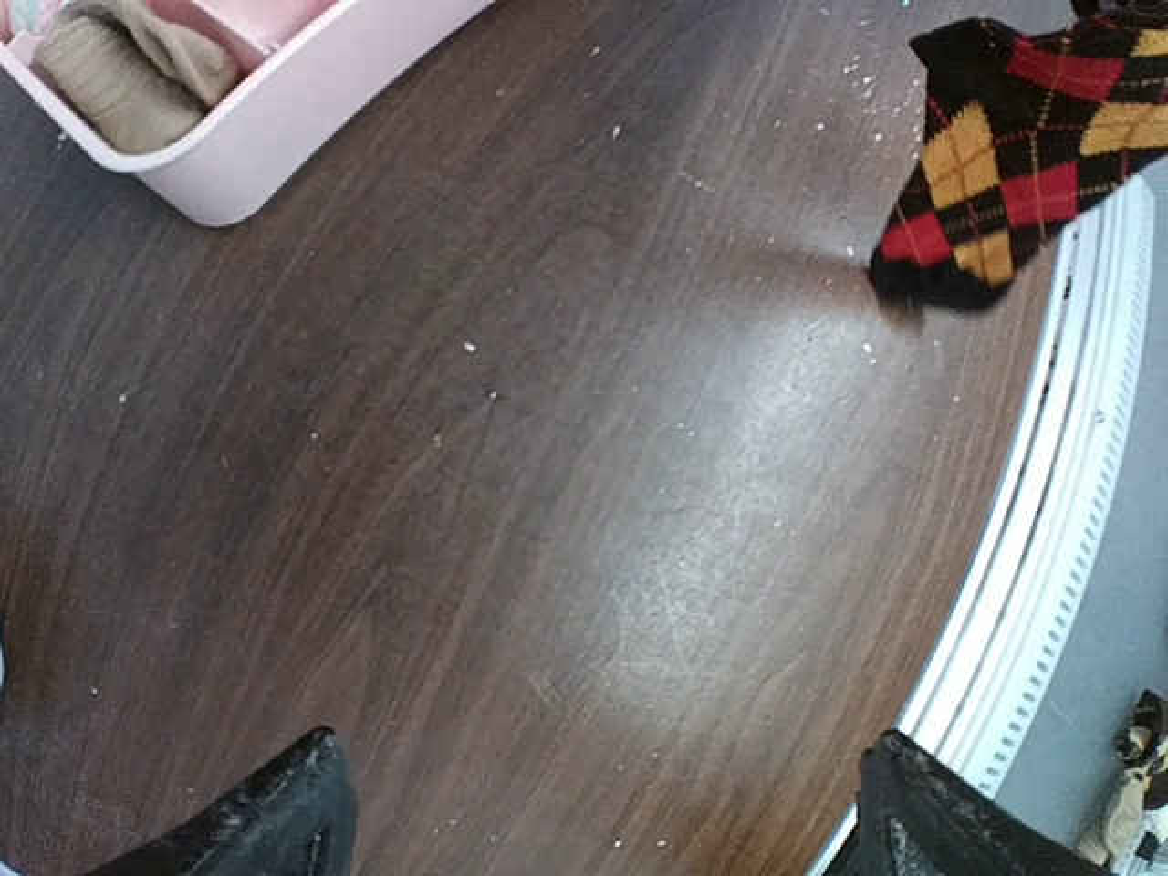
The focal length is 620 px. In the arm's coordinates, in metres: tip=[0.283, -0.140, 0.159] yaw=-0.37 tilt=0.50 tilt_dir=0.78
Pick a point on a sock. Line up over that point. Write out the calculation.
Sock: at (139, 73)
Spot straight below the gripper: (522, 598)
Offset right in the picture ≈ -0.154 m
Offset up in the picture ≈ 0.192 m
Picture right, in the arm's axes = (cos(yaw), sin(yaw)) = (cos(-0.37), sin(-0.37)) = (0.932, -0.362)
Picture up, in the arm's axes = (-sin(yaw), cos(yaw)) = (0.362, 0.932)
Move = offset right × picture right + offset up × picture up = -0.154 × (0.932, -0.362) + 0.192 × (0.362, 0.932) = (-0.074, 0.235) m
Target = tip + move = (0.283, -0.140) + (-0.074, 0.235) = (0.209, 0.095) m
Distance to move = √((-0.074)² + 0.235²) = 0.246 m
Lined up already (within 0.02 m)? 0.246 ≥ 0.02, so no
